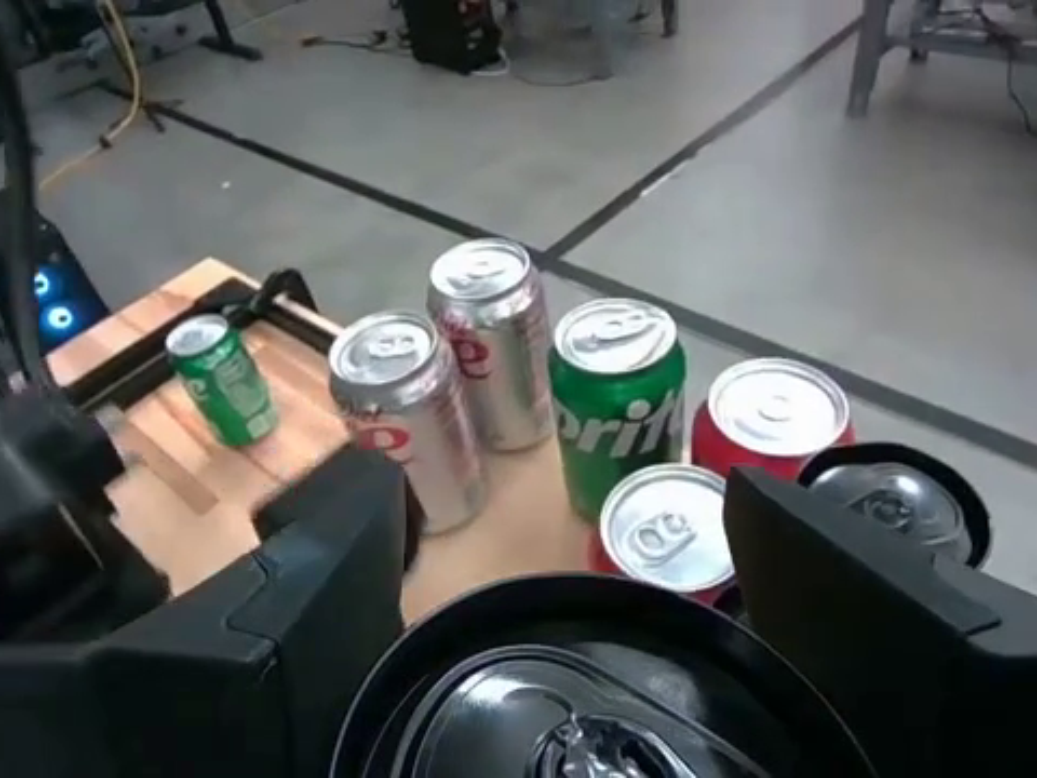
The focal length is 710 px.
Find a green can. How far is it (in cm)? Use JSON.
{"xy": [616, 359], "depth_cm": 33.2}
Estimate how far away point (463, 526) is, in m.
0.426
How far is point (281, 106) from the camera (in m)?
3.865
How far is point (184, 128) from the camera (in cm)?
382.6
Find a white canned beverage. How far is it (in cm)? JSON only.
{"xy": [396, 379], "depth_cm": 35.2}
